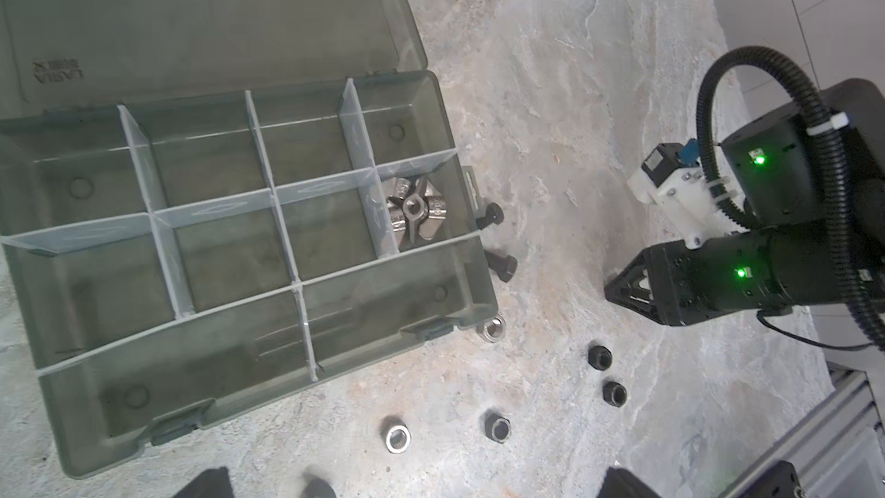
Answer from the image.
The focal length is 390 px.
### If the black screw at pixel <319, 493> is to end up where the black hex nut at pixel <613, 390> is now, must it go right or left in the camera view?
right

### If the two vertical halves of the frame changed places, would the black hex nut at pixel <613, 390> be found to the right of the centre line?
no

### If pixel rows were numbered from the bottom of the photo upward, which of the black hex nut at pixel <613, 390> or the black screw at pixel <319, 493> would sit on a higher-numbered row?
the black hex nut

